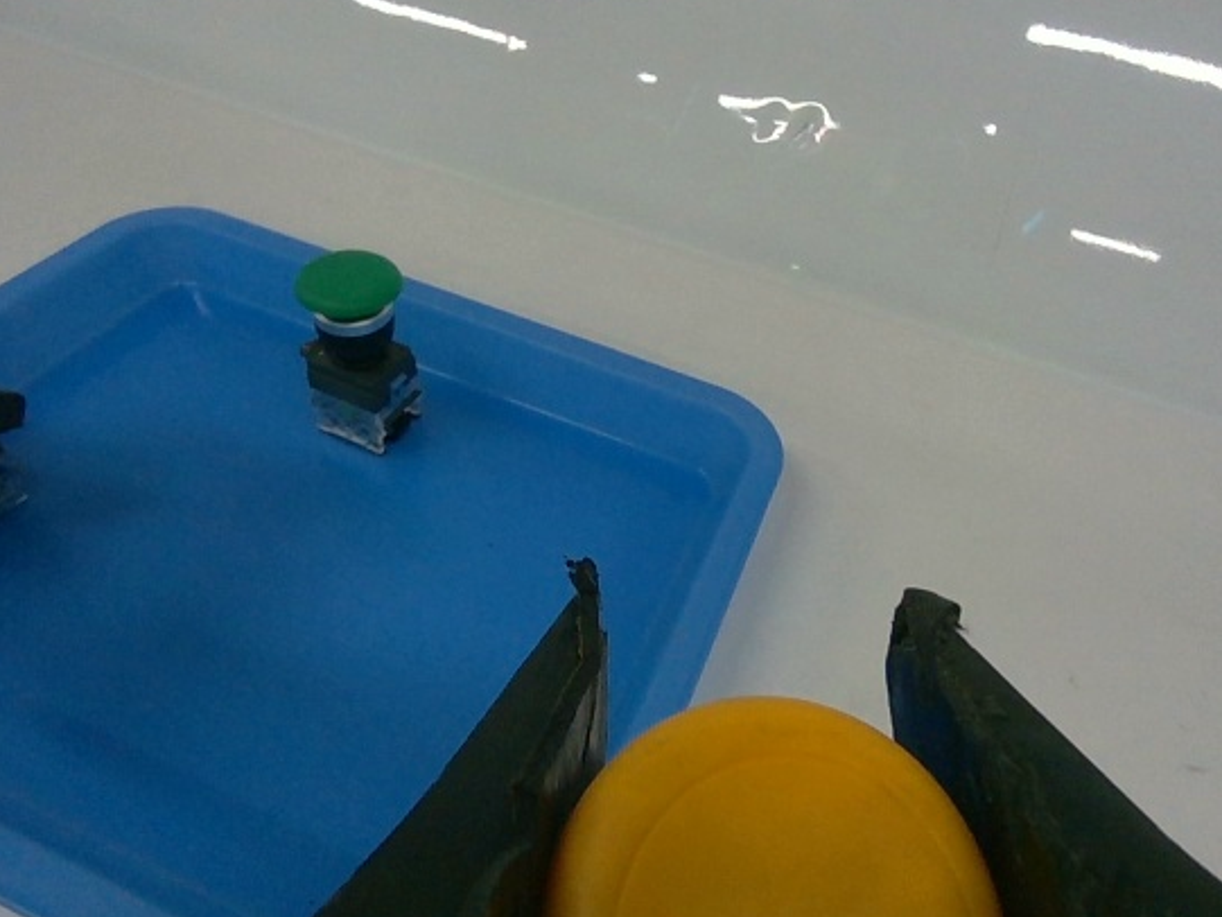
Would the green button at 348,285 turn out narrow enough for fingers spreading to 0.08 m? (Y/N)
Y

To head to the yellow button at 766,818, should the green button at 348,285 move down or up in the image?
down

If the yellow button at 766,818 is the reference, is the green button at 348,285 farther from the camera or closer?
farther

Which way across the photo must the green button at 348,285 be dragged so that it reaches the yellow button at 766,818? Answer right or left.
right

